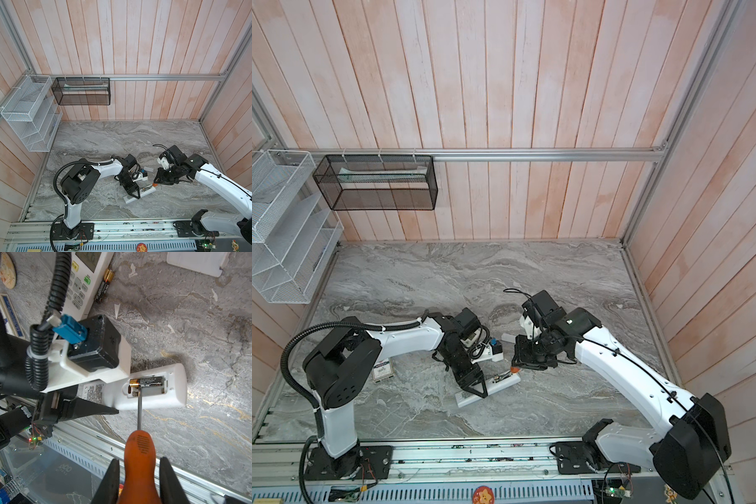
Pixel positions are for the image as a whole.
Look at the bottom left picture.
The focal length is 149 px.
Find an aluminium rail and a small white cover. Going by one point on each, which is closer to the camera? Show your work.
Aluminium rail: pixel (187, 476), depth ≈ 24.9 cm
Small white cover: pixel (194, 259), depth ≈ 15.5 cm
Depths: 15.5 < 24.9
Closer to the camera: small white cover
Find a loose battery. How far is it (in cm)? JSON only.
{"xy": [104, 286], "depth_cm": 20.4}
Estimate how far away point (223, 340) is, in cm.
16.7
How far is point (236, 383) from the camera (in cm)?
17.4
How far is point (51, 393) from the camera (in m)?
0.151
